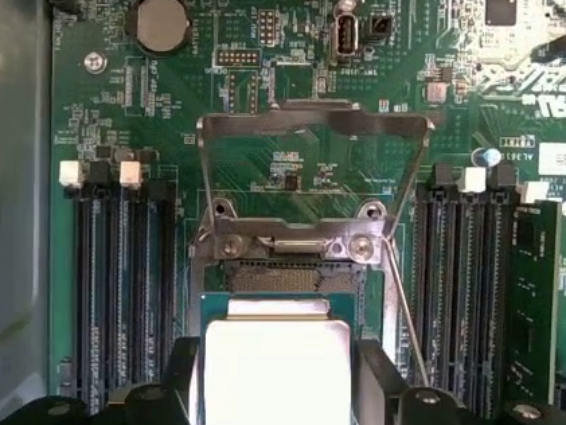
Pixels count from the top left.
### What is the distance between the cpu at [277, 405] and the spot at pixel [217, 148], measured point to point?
approx 0.095m

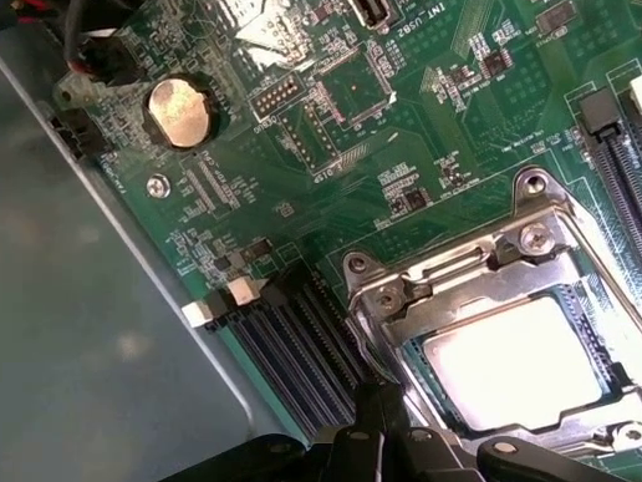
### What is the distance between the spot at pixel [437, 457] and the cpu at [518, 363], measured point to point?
approx 0.059m

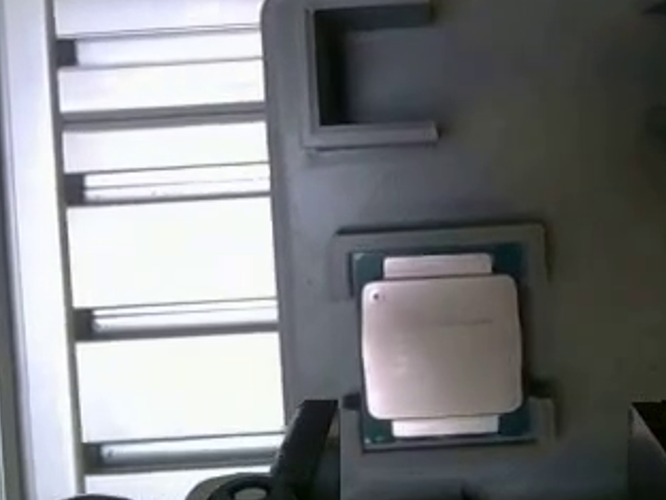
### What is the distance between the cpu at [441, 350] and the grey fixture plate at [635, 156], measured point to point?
approx 0.076m

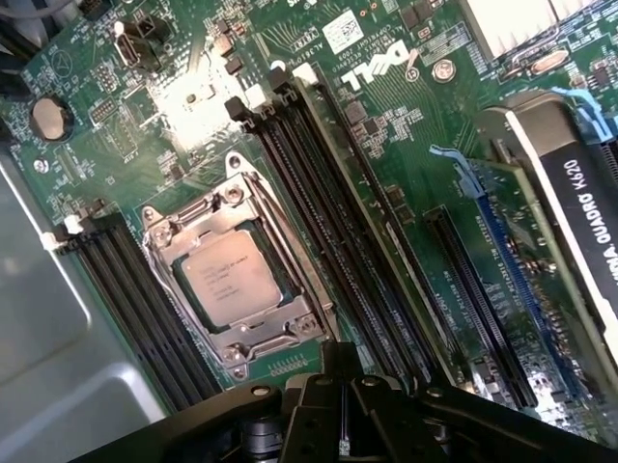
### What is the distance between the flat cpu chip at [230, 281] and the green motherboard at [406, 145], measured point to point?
approx 0.100m

